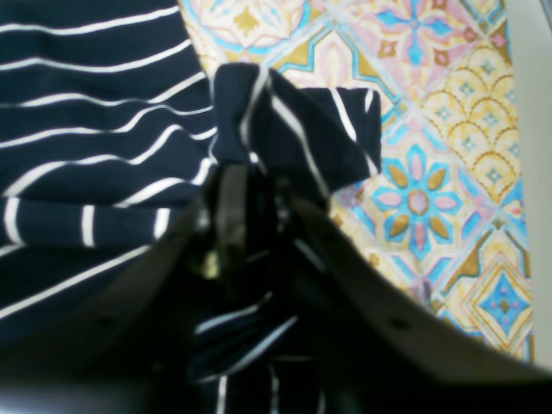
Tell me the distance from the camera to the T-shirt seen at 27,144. 14.4 centimetres
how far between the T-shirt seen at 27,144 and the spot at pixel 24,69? 4.5 centimetres
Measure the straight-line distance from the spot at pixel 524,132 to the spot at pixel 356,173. 17.2 centimetres
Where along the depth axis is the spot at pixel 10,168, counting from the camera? 13.4 centimetres
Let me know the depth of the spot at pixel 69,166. 14.2 centimetres
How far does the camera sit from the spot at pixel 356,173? 17.3 centimetres
